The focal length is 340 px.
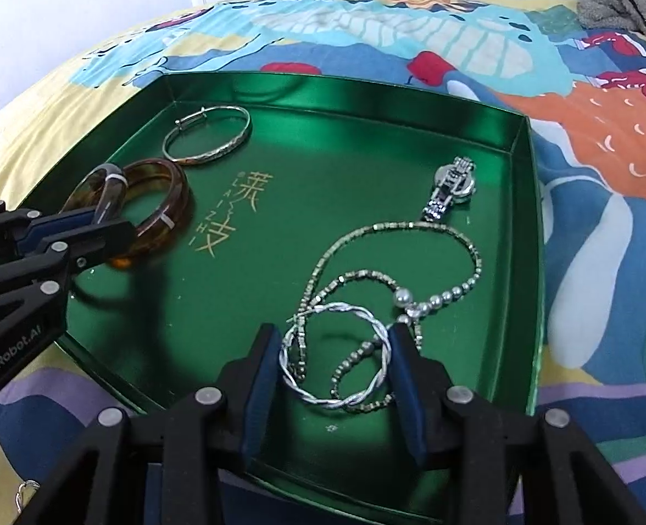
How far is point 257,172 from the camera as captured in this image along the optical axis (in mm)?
197

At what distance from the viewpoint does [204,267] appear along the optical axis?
0.520 feet

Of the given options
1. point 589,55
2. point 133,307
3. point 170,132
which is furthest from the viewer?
point 589,55

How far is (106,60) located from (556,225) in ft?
2.388

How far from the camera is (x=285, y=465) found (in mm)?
105

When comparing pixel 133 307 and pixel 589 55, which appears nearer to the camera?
pixel 133 307

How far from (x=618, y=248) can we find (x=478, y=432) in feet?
0.433

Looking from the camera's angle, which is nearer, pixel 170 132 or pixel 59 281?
pixel 59 281

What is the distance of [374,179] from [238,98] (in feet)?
0.474

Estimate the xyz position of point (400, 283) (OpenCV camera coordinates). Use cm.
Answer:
(3.4, 0.9, 14.4)

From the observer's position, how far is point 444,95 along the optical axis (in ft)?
0.600

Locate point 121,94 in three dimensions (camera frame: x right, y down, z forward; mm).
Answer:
(-245, -196, 313)

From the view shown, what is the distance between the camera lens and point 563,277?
12.2 cm

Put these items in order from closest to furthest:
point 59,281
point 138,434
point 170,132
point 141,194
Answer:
1. point 138,434
2. point 59,281
3. point 141,194
4. point 170,132

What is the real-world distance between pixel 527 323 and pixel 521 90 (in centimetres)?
24.0

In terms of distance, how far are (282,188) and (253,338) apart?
0.089 metres

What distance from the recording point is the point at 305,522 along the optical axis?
9.2cm

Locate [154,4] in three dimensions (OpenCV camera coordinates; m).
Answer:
(-1.139, -1.666, 1.514)

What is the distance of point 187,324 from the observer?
141 mm

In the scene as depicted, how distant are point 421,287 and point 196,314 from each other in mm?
100

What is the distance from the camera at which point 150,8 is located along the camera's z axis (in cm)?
151.6

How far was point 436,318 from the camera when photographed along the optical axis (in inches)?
5.22

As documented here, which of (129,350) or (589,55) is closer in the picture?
(129,350)
